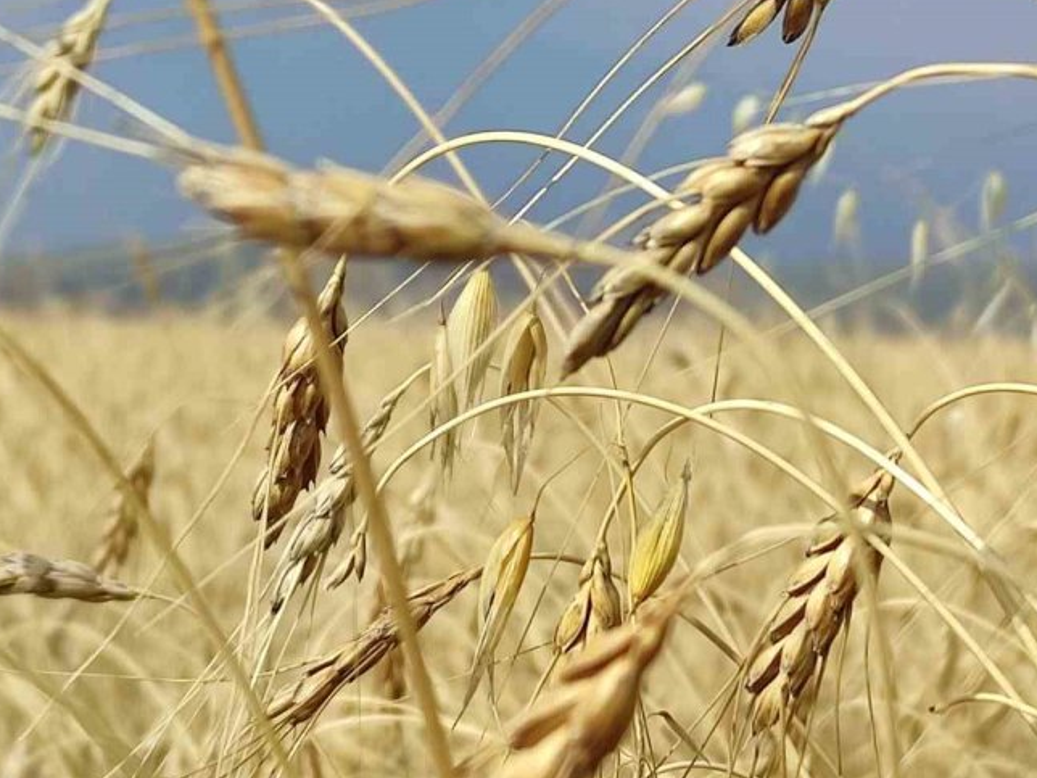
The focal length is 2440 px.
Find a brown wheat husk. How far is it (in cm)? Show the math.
Location: (300, 411)
Opposite edges: (264, 543), (342, 260)
Apparent size = sqrt((342 - 264)^2 + (543 - 260)^2) = 294 px
Physical size ≈ 6.5 cm
Distance = focal length * physical size / apparent size = 2440 * 6.5 / 294 = 53.9 cm
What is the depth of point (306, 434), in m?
0.541
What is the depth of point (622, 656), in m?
0.339
